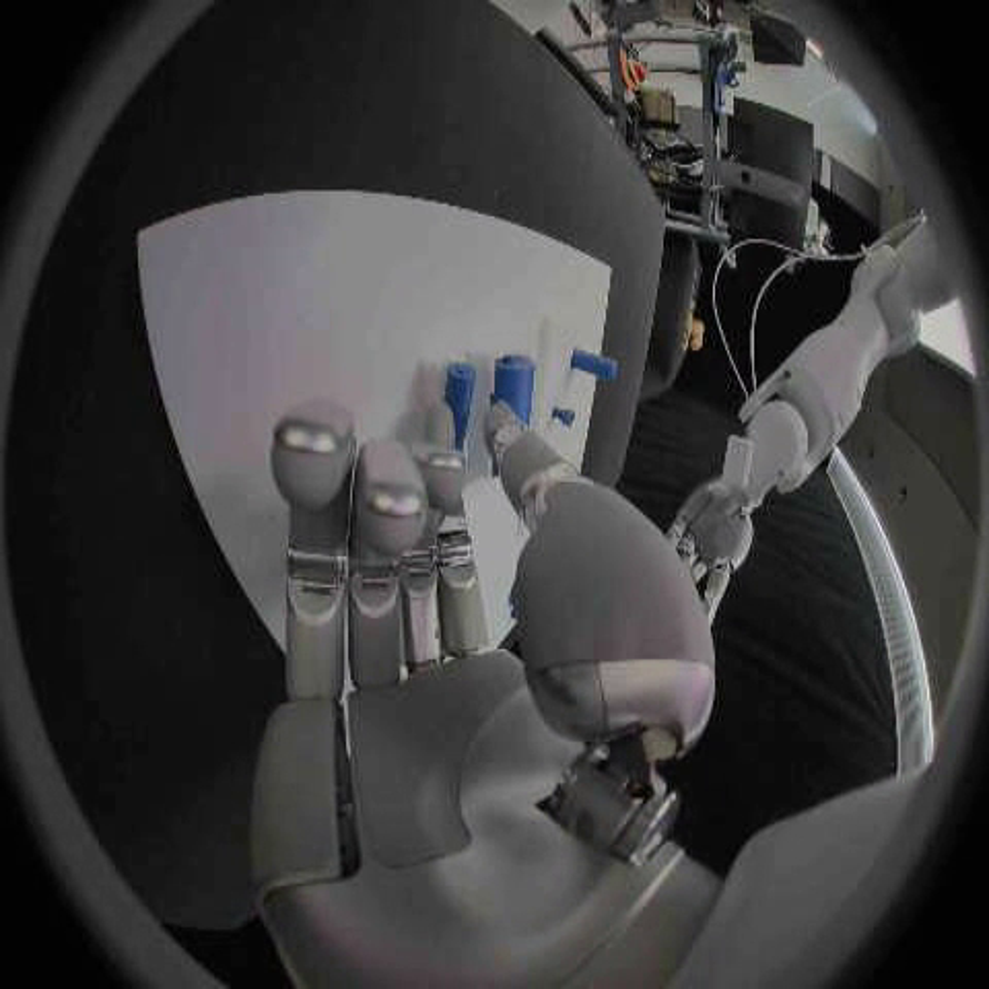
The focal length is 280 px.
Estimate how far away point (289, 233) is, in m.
0.064
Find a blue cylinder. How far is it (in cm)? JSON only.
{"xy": [514, 371], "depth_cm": 14.0}
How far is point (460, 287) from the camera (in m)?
0.127
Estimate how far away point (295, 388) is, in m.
0.087
